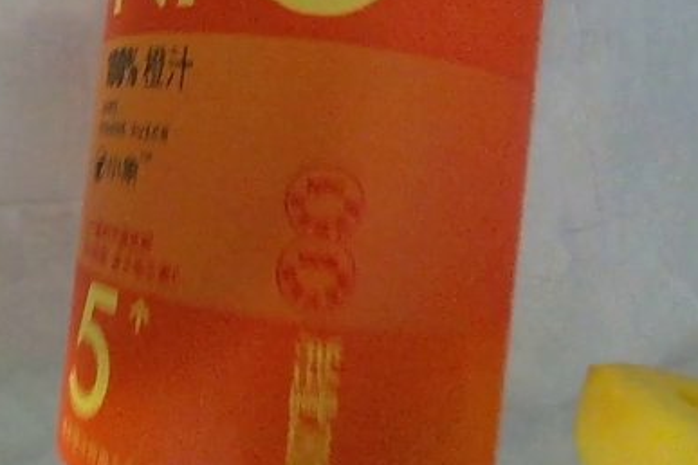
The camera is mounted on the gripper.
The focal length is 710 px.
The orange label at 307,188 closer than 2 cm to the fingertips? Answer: nope
